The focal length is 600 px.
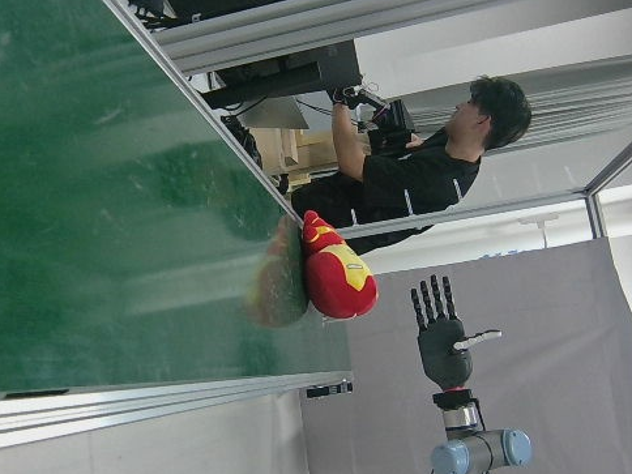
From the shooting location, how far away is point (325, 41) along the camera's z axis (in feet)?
2.300

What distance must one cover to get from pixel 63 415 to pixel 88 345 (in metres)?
0.041

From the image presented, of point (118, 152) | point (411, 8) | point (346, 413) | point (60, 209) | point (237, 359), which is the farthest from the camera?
point (346, 413)

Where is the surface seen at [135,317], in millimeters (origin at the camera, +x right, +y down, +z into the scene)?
(-108, 48, 353)

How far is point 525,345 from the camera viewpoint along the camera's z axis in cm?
169.6

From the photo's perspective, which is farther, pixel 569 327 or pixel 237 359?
pixel 569 327

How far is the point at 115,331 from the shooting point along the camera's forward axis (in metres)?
0.326

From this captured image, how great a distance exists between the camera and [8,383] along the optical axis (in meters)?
0.232

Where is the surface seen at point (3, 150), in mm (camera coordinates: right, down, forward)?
(-134, -37, 255)

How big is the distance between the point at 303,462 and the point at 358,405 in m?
0.230

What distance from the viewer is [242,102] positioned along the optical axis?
135.2cm

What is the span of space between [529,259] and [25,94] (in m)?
1.648

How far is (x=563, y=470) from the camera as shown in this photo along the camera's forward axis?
1.608 meters

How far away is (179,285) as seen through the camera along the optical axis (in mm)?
437

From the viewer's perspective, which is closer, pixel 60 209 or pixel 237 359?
pixel 60 209

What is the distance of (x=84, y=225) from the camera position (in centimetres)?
31.2

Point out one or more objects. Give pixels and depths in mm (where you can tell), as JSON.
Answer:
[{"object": "person", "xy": [419, 170], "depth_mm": 1925}, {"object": "plush", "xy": [338, 276]}]

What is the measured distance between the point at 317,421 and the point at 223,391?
4.464 ft
